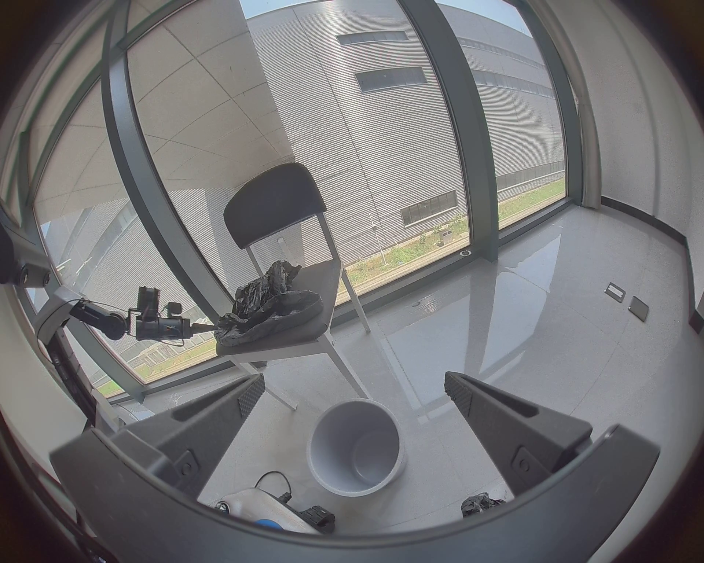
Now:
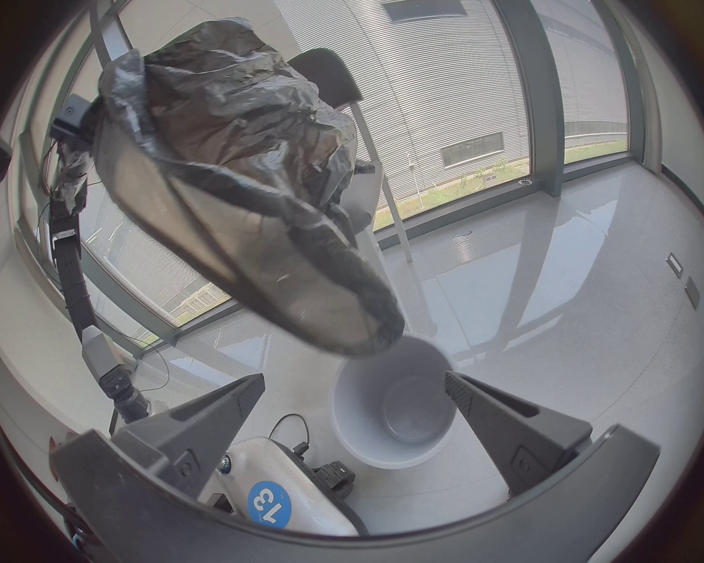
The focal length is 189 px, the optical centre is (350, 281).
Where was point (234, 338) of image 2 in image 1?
hidden
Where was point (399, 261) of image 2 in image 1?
[358, 333]
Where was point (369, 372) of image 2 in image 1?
[336, 430]
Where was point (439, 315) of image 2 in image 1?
[394, 378]
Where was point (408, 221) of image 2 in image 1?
[363, 297]
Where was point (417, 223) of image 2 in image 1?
[372, 298]
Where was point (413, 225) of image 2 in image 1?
[368, 301]
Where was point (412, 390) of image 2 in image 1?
[375, 442]
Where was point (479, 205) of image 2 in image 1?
[426, 278]
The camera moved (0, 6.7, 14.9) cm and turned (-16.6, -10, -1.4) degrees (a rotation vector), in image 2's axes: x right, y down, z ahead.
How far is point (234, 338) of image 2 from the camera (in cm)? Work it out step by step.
Match in image 1: hidden, so can't triangulate
Depth by eye ~ 97.0 cm
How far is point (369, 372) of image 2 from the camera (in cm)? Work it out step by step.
Match in image 1: (336, 430)
Lens distortion: too large to triangulate
Depth by eye ~ 39.6 cm
